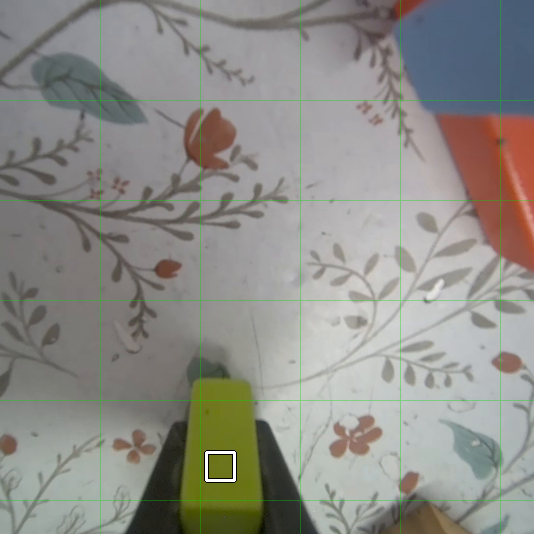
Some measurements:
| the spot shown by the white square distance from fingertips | 1.1 in |
